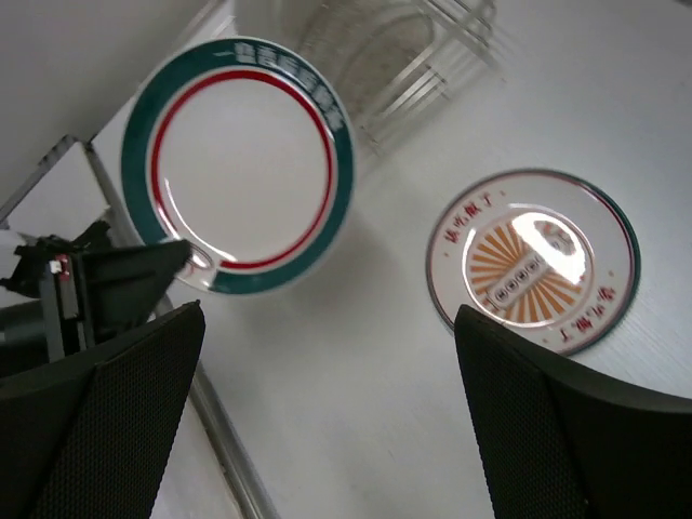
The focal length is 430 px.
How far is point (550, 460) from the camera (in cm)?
8.0
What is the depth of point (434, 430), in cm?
44.3
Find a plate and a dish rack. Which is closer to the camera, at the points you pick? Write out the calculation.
Plate: at (236, 159), depth ≈ 34.6 cm
Dish rack: at (393, 56), depth ≈ 43.3 cm
Depths: 34.6 < 43.3
Answer: plate
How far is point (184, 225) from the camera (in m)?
0.356
